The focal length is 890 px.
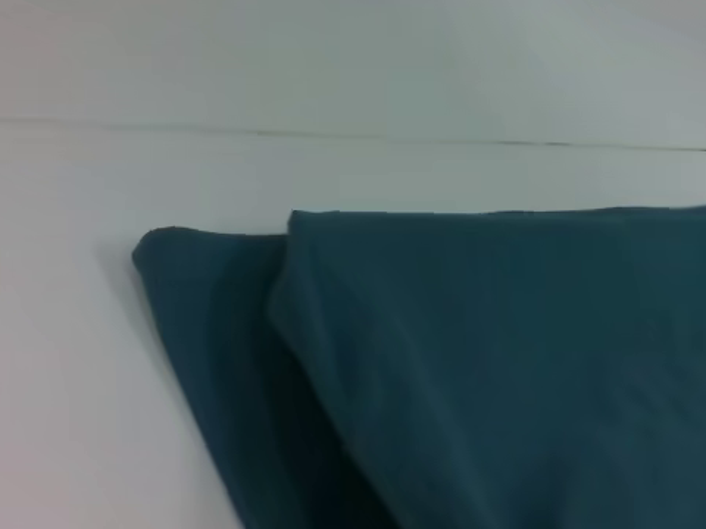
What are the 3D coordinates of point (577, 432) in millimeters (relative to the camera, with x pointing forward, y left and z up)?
(313, -77, -58)

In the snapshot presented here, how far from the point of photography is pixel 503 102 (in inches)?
19.60

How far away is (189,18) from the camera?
0.454 metres

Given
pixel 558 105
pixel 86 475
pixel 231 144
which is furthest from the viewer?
pixel 558 105

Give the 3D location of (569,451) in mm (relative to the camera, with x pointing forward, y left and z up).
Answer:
(305, -72, -63)

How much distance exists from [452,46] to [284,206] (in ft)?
0.719

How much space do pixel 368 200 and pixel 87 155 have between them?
11.7 cm

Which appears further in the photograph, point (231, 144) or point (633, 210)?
point (633, 210)

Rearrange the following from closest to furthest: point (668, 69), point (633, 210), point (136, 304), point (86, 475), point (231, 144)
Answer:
point (86, 475)
point (136, 304)
point (231, 144)
point (633, 210)
point (668, 69)

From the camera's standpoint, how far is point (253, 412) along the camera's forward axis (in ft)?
0.900

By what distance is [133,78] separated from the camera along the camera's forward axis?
0.396 m

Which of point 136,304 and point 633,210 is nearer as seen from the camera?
point 136,304

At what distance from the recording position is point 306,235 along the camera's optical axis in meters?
0.341

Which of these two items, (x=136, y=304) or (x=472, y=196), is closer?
(x=136, y=304)

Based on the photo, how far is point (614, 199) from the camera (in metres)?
0.452

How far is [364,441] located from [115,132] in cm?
17.1

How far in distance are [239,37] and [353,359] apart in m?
0.224

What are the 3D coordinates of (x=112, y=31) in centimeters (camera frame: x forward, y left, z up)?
(42.1, 11.4, 11.1)

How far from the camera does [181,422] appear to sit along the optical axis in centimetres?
26.7

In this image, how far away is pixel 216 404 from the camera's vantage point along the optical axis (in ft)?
0.896

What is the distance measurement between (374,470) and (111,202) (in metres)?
0.142

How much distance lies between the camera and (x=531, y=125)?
48.6 centimetres

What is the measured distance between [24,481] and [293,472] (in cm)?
7.4
